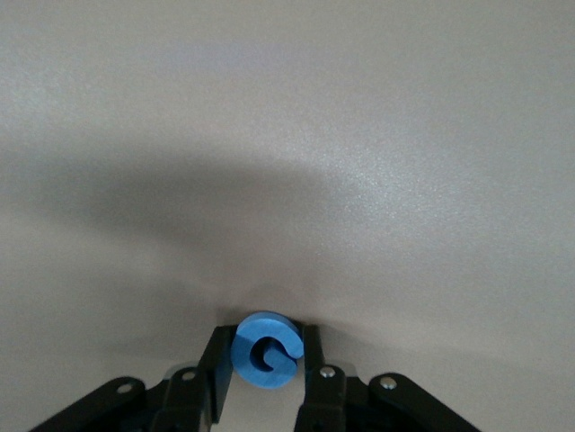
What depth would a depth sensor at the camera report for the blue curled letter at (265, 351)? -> 0.153 m
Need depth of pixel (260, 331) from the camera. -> 0.150 m
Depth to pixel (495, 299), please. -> 0.159 m
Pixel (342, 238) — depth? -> 0.155 m
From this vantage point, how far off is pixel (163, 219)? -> 0.151 m
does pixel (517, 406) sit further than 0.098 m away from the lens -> yes
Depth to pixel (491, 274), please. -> 0.158 m
